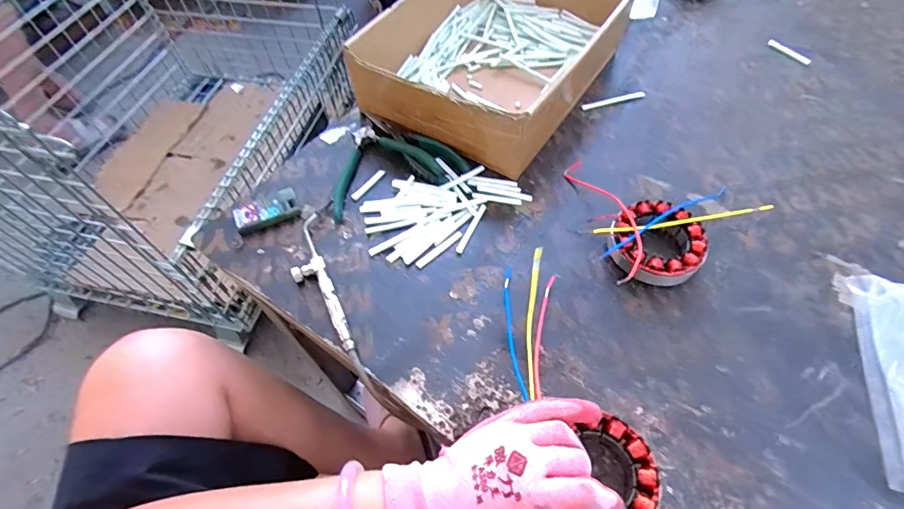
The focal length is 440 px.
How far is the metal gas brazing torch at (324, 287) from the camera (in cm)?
43.2
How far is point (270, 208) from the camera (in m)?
0.479
